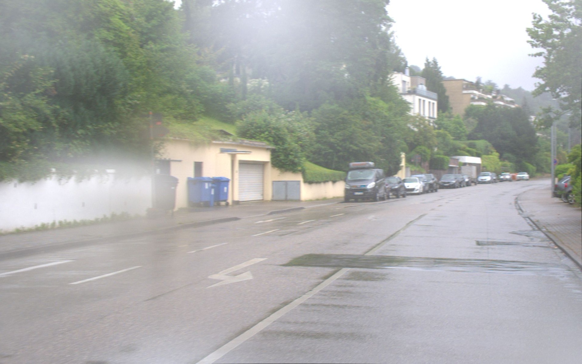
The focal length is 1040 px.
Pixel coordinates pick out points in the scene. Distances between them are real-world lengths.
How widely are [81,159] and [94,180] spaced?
2.28 ft

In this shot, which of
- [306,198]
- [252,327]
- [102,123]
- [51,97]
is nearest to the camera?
[252,327]

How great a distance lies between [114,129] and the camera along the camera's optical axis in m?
31.5

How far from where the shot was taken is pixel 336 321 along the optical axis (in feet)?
35.1

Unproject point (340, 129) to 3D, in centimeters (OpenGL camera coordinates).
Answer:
(357, 338, -7237)

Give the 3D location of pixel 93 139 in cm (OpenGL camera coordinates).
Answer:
(-574, 113, -3054)

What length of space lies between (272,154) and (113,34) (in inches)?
851

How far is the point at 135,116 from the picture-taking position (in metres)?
33.2

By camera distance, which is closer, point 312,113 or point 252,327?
point 252,327

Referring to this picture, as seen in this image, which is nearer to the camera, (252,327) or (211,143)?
(252,327)

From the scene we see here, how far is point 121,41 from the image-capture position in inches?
1447

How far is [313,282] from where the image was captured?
14.2m

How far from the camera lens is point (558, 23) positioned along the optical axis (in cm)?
2717

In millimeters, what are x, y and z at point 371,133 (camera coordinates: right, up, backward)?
(5776, 3137, -73104)

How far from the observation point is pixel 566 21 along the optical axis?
94.6 feet

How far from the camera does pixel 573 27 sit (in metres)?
26.4

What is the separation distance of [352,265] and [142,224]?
49.3ft

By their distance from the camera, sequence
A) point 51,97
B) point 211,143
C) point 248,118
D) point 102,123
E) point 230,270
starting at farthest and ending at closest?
1. point 248,118
2. point 211,143
3. point 102,123
4. point 51,97
5. point 230,270

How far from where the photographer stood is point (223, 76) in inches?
2981

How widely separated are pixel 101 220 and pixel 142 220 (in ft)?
6.13

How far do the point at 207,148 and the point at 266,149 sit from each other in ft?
29.5

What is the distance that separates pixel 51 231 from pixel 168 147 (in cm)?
971

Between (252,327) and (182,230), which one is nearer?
(252,327)
